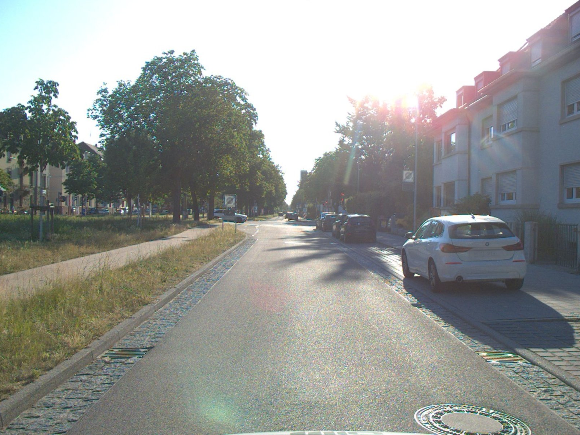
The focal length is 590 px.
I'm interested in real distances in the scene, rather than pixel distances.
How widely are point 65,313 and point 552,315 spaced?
6844 millimetres

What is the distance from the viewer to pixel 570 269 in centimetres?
1501

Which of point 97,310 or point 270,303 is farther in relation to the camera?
point 270,303

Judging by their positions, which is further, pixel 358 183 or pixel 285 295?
pixel 358 183

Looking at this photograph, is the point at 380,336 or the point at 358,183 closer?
the point at 380,336

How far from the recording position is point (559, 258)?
15.9 meters

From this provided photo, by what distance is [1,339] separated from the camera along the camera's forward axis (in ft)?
20.2

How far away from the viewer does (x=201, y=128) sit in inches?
1516

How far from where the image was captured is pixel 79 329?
6.86 metres

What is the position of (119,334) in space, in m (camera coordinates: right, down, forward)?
(-2.11, 1.38, 7.32)

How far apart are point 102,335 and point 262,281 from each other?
586 centimetres

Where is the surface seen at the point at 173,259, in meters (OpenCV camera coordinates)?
(-3.18, 1.09, 16.15)

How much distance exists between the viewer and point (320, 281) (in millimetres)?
12698

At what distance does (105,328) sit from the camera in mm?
7212

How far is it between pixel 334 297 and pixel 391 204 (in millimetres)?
37867

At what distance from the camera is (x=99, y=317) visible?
7681mm

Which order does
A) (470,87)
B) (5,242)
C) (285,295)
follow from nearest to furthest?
(285,295)
(5,242)
(470,87)

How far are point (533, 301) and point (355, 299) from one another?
297 centimetres

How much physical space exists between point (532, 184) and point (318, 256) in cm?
1029

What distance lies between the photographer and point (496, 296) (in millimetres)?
10545

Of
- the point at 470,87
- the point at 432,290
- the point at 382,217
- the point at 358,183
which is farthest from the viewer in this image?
the point at 358,183

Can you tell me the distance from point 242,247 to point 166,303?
13740mm

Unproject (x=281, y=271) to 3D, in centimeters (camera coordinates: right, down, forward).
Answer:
(-22, 127, 1454)
